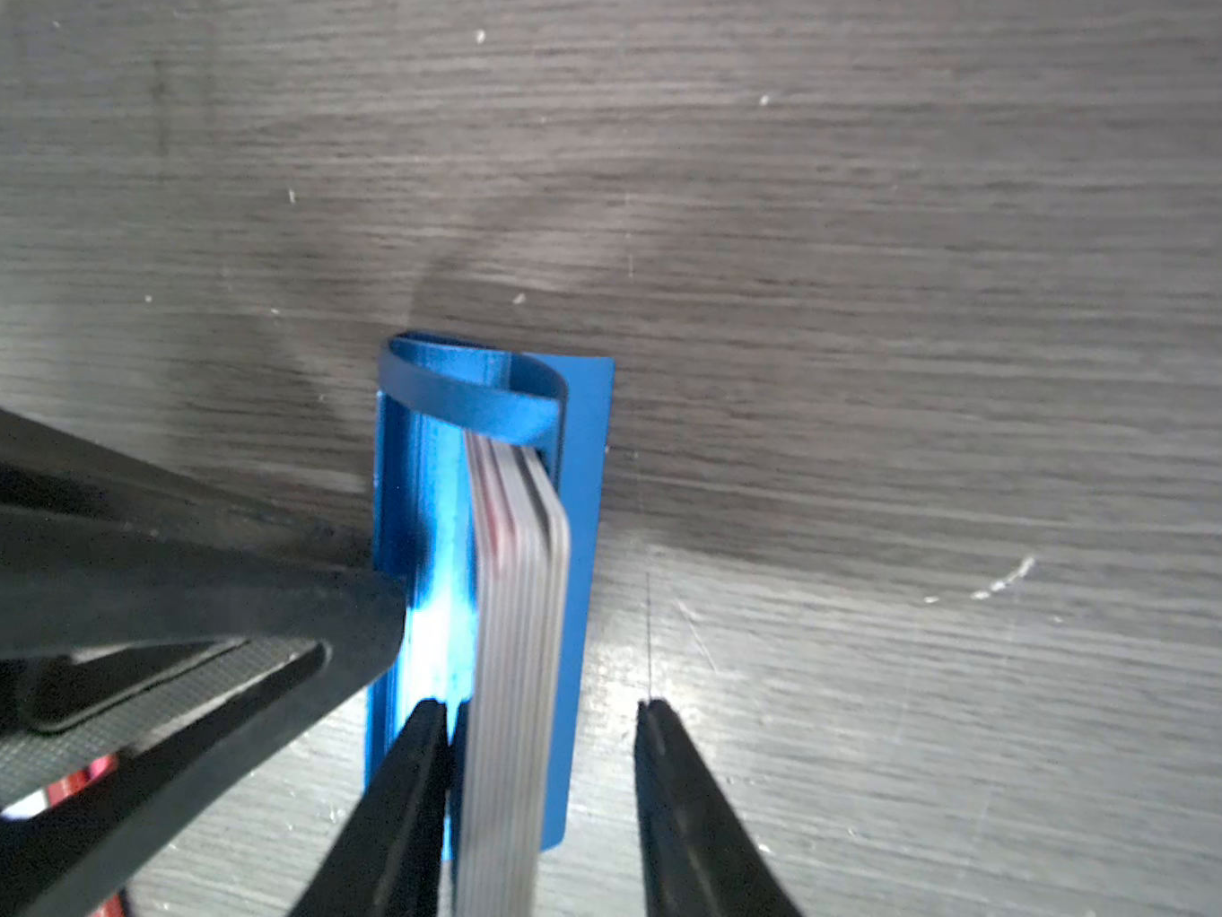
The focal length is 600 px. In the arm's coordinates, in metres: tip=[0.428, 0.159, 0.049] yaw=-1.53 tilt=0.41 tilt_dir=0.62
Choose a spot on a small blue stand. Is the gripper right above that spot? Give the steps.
Small blue stand: at (422, 510)
Where the gripper would land: (566, 726)
Offset right in the image ~ -0.032 m
Offset up in the image ~ 0.024 m
Image right, in the arm's axes = (cos(yaw), sin(yaw)) = (cos(-1.53), sin(-1.53)) = (0.041, -0.999)
Image up, in the arm's axes = (-sin(yaw), cos(yaw)) = (0.999, 0.041)
Move = offset right * image right + offset up * image up = -0.032 * (0.041, -0.999) + 0.024 * (0.999, 0.041) = (0.023, 0.033) m
Goal = tip + move = (0.428, 0.159) + (0.023, 0.033) = (0.451, 0.192) m
Length of the move = sqrt(0.023**2 + 0.033**2) = 0.040 m
Lined up (within 0.02 m)? 0.040 >= 0.02, so no
